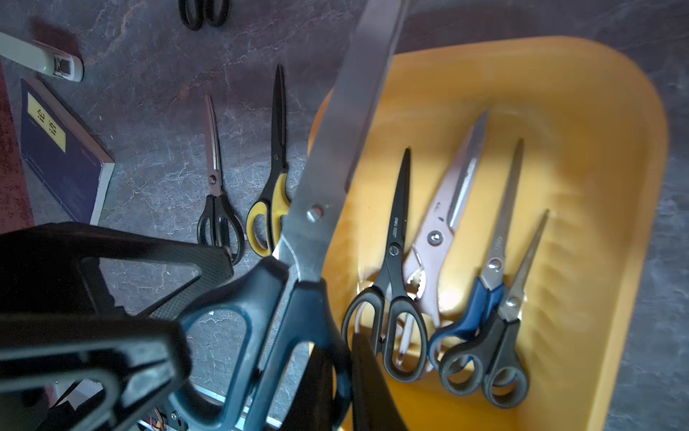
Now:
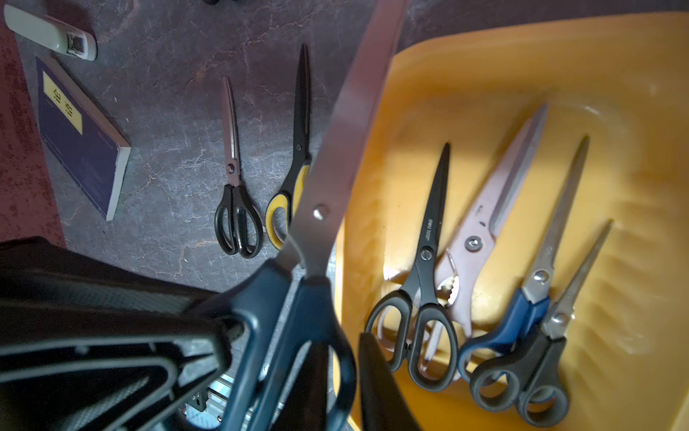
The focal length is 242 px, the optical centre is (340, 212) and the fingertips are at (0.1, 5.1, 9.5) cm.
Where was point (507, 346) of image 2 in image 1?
[471, 332]
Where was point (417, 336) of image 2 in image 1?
[389, 329]
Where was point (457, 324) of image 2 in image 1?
[426, 316]
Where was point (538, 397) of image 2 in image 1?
[502, 381]
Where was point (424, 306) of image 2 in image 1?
[395, 300]
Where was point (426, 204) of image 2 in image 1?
[392, 204]
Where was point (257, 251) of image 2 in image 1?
[238, 259]
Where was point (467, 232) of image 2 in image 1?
[429, 227]
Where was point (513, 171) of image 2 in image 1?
[463, 171]
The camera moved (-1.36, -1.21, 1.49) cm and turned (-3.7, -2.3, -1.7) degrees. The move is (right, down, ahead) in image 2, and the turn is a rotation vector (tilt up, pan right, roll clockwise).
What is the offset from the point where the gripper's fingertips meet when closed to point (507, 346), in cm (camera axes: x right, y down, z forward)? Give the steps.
Same point in image 1: (471, 332)
Lens distortion: small
Without the rotation = (471, 332) rotated by (3.7, 2.3, 1.7) degrees = (476, 319)
Parallax in x = 476 - 507 = -31 px
Pixels from centre = 476 - 340 = 136 px
Depth = (focal length · move right - pixels from centre · move ahead) / parallax = (242 · (-1.36) - 136 · 1.49) / (-31) = (-329.12 - 202.64) / (-31) = -531.76 / (-31) = 17.2 cm
Right of the camera ≈ 12.0 cm
Down from the camera ≈ 8.9 cm
Offset = (right, down, depth) - fingertips = (12.0, 8.9, 17.2) - (0.1, 5.1, 9.5) = (11.9, 3.8, 7.7) cm
Between the fingers? no
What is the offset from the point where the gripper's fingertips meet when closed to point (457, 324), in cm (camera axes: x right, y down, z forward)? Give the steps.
Same point in image 1: (426, 316)
Lens distortion: small
Without the rotation = (426, 316) rotated by (3.7, 2.3, 1.7) degrees = (432, 302)
Parallax in x = 432 - 457 = -25 px
Pixels from centre = 432 - 340 = 92 px
Depth = (focal length · move right - pixels from centre · move ahead) / parallax = (242 · (-1.36) - 92 · 1.49) / (-25) = (-329.12 - 137.08) / (-25) = -466.2 / (-25) = 18.6 cm
Right of the camera ≈ 9.1 cm
Down from the camera ≈ 8.0 cm
Offset = (right, down, depth) - fingertips = (9.1, 8.0, 18.6) - (0.1, 5.1, 9.5) = (9.0, 2.9, 9.1) cm
Between the fingers? no
